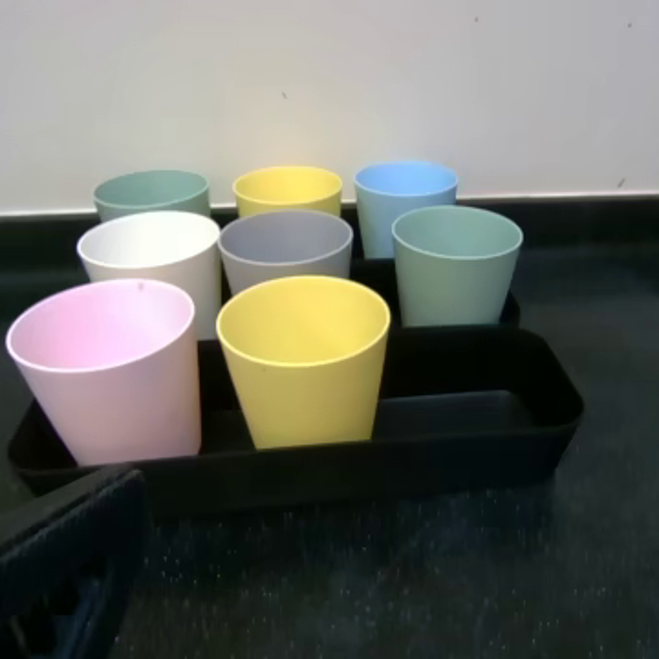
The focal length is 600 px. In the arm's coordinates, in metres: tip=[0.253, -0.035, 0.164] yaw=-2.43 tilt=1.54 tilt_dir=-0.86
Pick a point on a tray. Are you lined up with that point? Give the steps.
Tray: pixel (465, 412)
Going straight down, the gripper lands: below the picture
Offset right in the picture ~ 0.029 m
Offset up in the picture ~ 0.213 m
Picture right, in the arm's axes = (cos(yaw), sin(yaw)) = (cos(-2.43), sin(-2.43)) = (-0.757, -0.653)
Picture up, in the arm's axes = (-sin(yaw), cos(yaw)) = (0.653, -0.757)
Move = offset right * picture right + offset up * picture up = 0.029 * (-0.757, -0.653) + 0.213 * (0.653, -0.757) = (0.117, -0.180) m
New position = tip + move = (0.253, -0.035) + (0.117, -0.180) = (0.370, -0.215) m
Length of the move = sqrt(0.117**2 + (-0.180)**2) = 0.215 m
Lined up (within 0.02 m)? 0.215 >= 0.02, so no
